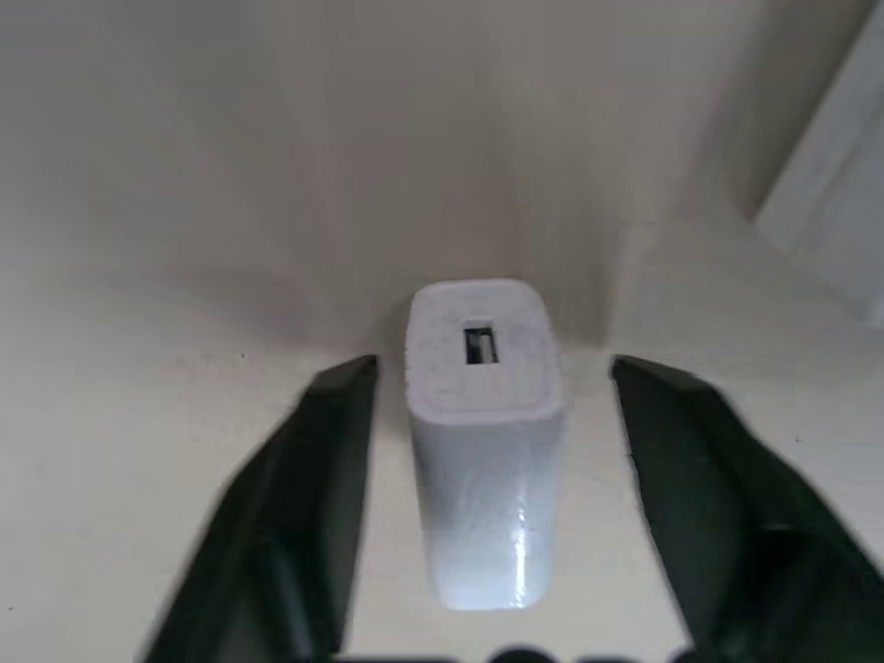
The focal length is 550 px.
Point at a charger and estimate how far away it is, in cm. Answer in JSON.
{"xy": [484, 430], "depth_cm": 8.0}
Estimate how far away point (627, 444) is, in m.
0.10
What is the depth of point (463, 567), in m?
0.10
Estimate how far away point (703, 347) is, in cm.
11.0
